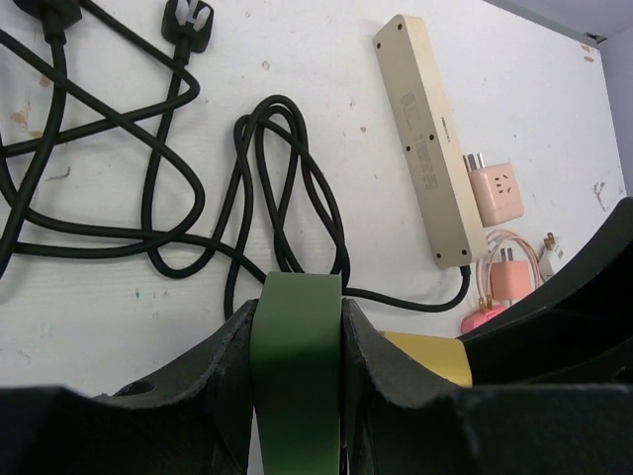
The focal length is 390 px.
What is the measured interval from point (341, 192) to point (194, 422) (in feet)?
0.988

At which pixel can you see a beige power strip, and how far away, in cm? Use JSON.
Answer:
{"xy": [431, 139], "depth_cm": 36.6}

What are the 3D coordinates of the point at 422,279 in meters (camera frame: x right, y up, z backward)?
(0.100, -0.039, -0.386)

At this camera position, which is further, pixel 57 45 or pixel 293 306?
pixel 57 45

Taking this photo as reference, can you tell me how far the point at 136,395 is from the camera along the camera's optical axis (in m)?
0.067

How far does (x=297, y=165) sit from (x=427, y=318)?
197 mm

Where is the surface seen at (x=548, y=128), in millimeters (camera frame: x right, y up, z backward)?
(322, 161, -545)

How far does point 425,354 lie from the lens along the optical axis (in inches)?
5.79

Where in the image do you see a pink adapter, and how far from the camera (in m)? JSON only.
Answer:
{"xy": [496, 194], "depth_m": 0.373}

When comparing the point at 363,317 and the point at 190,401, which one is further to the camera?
the point at 363,317

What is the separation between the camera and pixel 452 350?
0.150 metres

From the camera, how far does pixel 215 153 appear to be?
11.77 inches

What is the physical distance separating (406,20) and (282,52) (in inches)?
4.81

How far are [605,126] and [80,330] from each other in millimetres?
779

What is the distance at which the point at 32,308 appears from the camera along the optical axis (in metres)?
0.229

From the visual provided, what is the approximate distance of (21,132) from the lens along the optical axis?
23.8cm

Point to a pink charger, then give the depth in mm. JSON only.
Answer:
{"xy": [509, 282], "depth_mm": 414}

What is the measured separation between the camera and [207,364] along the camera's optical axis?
0.283ft

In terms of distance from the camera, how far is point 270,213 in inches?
11.93

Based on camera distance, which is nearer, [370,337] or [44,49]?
[370,337]
